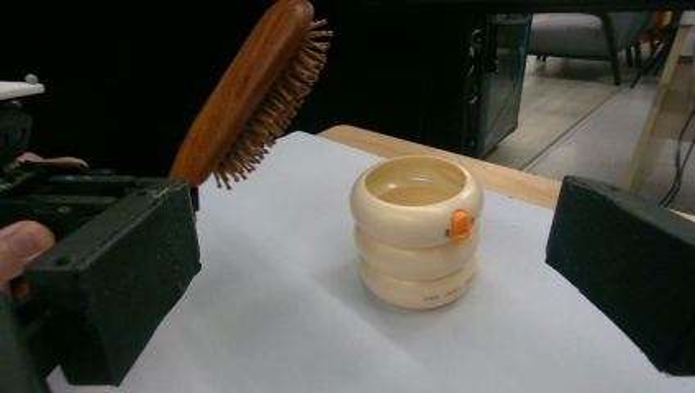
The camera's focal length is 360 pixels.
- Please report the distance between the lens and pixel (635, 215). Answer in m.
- about 0.07 m
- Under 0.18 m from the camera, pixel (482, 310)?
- no
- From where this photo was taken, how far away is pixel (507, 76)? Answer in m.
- about 1.74 m
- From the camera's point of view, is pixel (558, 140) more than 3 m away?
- no
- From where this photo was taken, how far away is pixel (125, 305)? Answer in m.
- about 0.06 m
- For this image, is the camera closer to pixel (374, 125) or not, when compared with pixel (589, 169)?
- yes
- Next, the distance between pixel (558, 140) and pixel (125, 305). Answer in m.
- about 2.40 m
